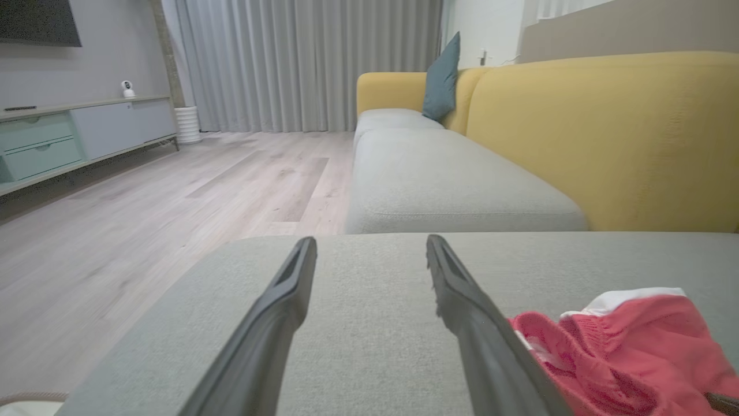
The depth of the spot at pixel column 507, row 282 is 0.33 m.
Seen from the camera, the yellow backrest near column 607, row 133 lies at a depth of 0.64 m.
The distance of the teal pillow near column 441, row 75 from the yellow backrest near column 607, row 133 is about 1.33 m.
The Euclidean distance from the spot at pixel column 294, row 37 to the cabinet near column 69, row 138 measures 2.49 m.
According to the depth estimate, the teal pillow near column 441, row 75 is 1.76 m from the camera.
